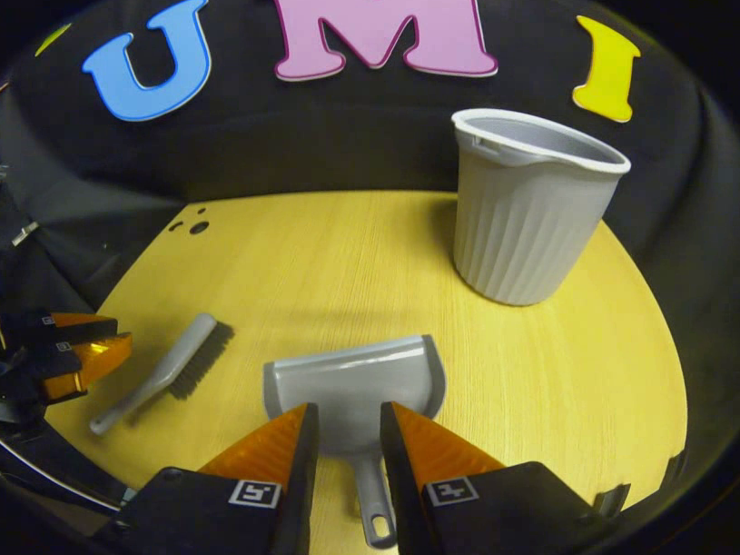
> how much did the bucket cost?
can't tell from the photo
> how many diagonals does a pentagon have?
a pentagon has five diagonals.
> Checking: how far is the point at [458, 330] from the yellow wood-grain worktop near [577, 386]? Roughly is fine.
My estimate is 181 mm.
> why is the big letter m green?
it's actually pink, not green.
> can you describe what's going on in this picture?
a gripper with orange and black fingers is over a yellow wood-grain table, with another gripper poking in from the left. there's a brush, a dustpan and a bin on the table. behind it hangs dark fabric with some colourful letters on it.
> distance from camera to the yellow wood-grain worktop near [577, 386]? Roughly is fine.
It's about 260 mm away.
> How far away does the point at [435, 350] sit from the point where this was shot? Roughly is fine.
Roughly 297 mm from the viewpoint.
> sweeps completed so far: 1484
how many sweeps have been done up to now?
1484 sweeps have been done so far.
